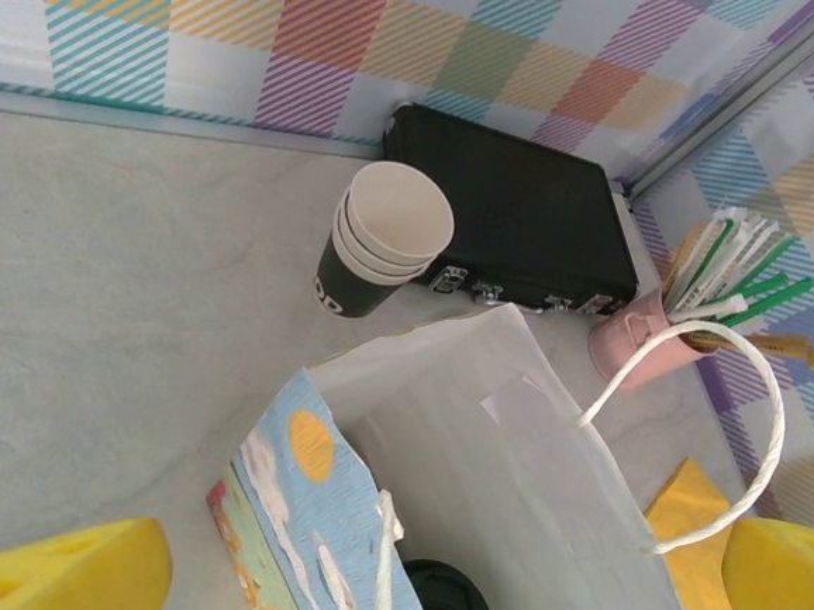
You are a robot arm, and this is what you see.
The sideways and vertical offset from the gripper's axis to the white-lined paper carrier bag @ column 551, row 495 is 6 cm to the right and 13 cm down.
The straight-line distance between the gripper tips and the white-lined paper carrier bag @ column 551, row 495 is 21 cm.
